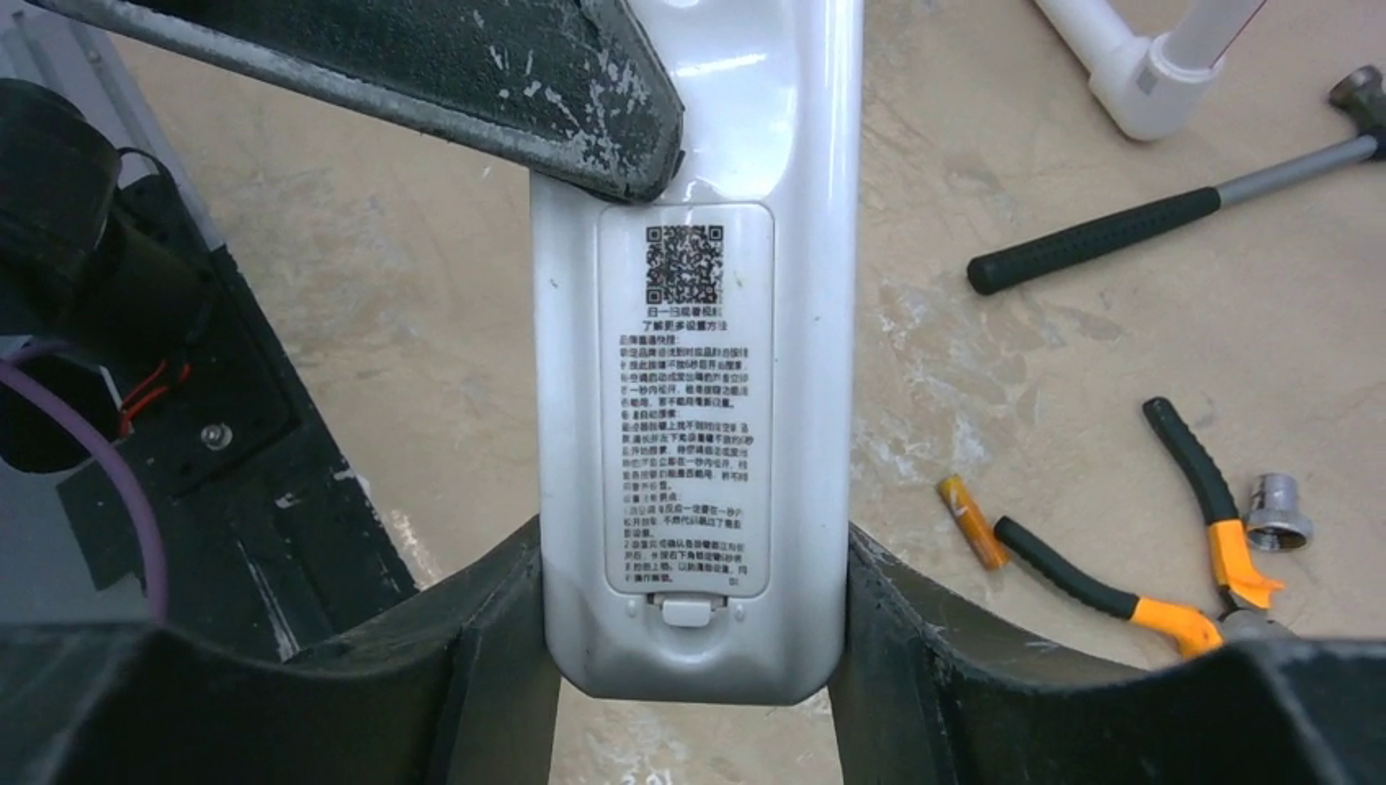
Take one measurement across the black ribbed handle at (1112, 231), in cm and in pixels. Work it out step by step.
True size ≈ 13.1 cm
Edge pixels: (969, 280), (1220, 196)
Apparent size = √((1220 - 969)² + (280 - 196)²) = 265 px
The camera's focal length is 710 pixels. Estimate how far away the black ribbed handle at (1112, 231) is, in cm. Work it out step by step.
Depth = focal length × true size / apparent size = 710 × 13.1 / 265 = 35.1 cm
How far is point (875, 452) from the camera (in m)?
0.33
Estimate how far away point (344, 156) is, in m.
0.41
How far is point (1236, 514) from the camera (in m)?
0.29
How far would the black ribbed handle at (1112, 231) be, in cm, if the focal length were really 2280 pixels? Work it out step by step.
Depth = focal length × true size / apparent size = 2280 × 13.1 / 265 = 112.7 cm
